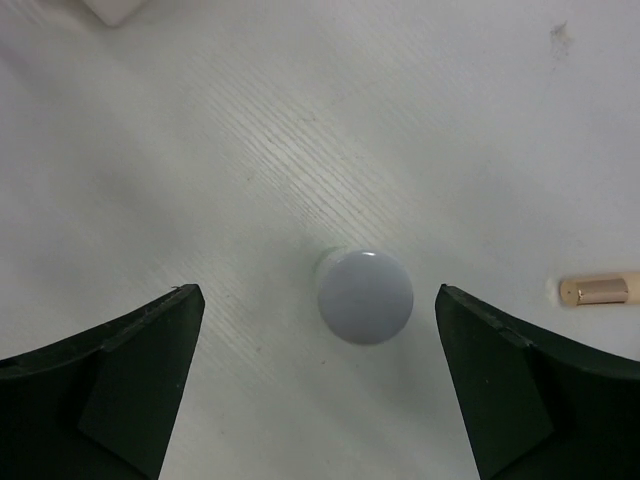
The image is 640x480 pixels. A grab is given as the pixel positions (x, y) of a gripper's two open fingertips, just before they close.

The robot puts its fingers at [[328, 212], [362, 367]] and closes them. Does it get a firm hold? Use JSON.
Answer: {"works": true}

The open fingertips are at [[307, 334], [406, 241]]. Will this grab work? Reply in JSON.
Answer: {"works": true}

